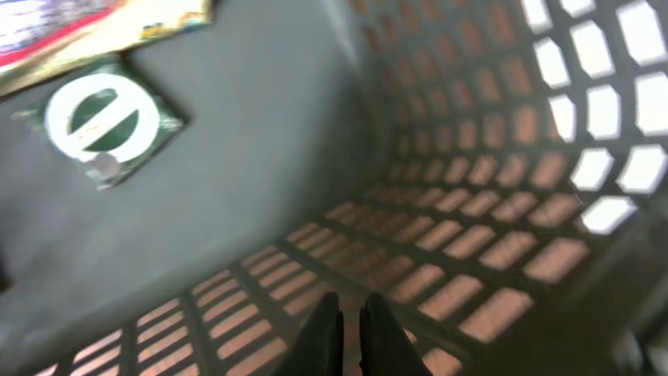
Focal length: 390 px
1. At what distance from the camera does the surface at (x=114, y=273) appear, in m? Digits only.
0.250
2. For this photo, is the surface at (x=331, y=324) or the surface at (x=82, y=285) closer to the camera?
surface at (x=331, y=324)
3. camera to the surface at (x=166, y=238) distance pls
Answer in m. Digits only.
0.261
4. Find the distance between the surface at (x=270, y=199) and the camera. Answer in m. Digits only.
0.288
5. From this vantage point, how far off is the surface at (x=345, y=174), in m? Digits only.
0.310
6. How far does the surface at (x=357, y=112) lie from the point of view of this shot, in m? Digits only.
0.317
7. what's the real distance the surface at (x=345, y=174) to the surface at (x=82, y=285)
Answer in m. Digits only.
0.193
